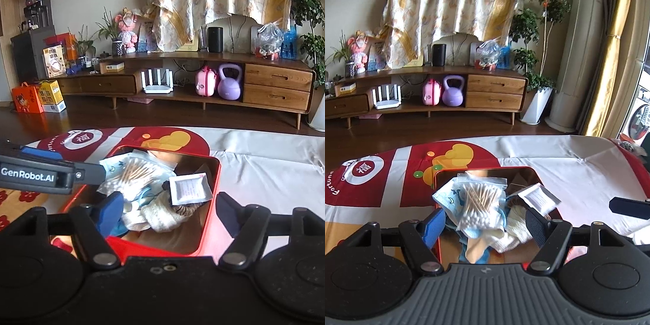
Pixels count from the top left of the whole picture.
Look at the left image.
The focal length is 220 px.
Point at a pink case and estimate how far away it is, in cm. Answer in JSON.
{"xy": [205, 82], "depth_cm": 154.5}
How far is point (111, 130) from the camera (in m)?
0.567
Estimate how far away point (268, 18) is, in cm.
131.3
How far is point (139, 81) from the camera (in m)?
1.729
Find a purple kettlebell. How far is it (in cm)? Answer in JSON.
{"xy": [230, 81], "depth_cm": 148.2}
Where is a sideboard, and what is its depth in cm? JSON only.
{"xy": [277, 85], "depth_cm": 134.9}
